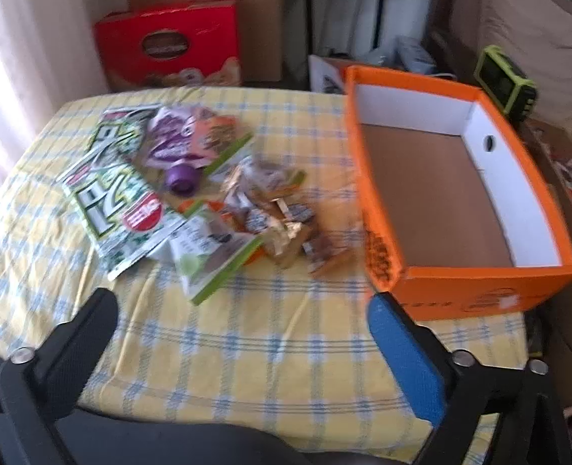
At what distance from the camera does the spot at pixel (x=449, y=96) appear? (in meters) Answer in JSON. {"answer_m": 0.307}
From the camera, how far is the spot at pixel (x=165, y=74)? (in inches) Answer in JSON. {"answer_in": 23.7}
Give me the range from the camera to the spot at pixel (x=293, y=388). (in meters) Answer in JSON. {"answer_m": 0.187}
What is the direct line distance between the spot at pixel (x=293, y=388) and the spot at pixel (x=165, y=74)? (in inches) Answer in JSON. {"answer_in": 26.8}
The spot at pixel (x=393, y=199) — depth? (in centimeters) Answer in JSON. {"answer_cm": 28.4}
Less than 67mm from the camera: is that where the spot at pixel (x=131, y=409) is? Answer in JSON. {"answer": false}
